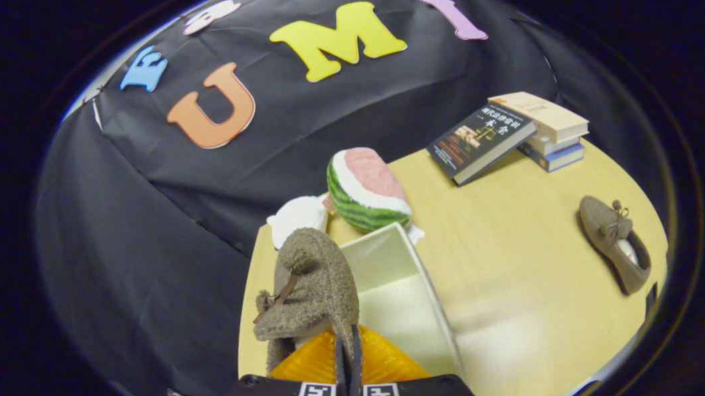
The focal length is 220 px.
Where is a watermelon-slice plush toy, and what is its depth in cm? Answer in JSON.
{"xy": [366, 192], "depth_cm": 39.3}
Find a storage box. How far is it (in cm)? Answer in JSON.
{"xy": [402, 313], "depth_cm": 31.7}
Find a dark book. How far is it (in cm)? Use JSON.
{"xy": [494, 129], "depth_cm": 37.3}
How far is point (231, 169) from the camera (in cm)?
64.4
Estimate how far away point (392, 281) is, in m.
0.352
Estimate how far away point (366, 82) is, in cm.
50.6
